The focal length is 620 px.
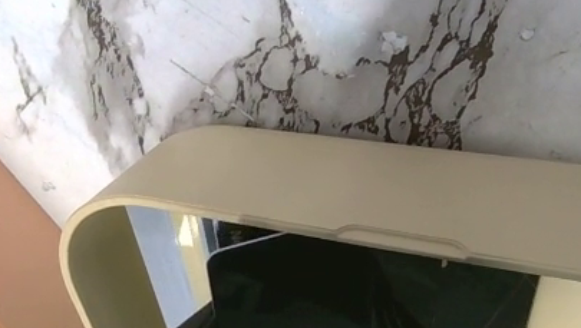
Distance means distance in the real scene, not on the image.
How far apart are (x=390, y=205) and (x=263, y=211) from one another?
26 millimetres

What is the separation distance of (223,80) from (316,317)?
0.223ft

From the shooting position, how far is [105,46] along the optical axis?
17.9 centimetres

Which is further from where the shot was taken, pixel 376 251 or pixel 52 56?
pixel 52 56

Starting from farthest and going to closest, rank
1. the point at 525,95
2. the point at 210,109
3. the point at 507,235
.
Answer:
the point at 210,109 > the point at 525,95 > the point at 507,235

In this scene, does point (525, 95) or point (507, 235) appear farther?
point (525, 95)

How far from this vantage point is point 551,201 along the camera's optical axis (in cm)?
11.9

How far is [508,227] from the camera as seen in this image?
0.114 meters

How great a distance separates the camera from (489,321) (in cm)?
15.4

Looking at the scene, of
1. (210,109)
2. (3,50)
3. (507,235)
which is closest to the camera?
(507,235)

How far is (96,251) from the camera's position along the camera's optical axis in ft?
0.578

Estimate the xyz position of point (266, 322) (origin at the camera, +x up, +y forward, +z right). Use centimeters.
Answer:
(-3.6, 13.6, -0.5)

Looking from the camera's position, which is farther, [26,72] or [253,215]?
[26,72]

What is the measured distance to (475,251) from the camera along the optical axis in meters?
0.109

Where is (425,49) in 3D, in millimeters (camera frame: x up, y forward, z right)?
(25, 140, 30)

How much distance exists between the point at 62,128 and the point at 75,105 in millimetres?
12

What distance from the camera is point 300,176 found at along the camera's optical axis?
0.138 metres

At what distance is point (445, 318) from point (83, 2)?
0.413ft

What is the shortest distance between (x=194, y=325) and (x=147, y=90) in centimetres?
8.2

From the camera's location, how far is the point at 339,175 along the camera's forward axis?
5.38 inches

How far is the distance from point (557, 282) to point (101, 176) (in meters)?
0.145

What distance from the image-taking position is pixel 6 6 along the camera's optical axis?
18.7cm

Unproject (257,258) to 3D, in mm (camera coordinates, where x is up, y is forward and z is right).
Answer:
(-20, 130, -7)
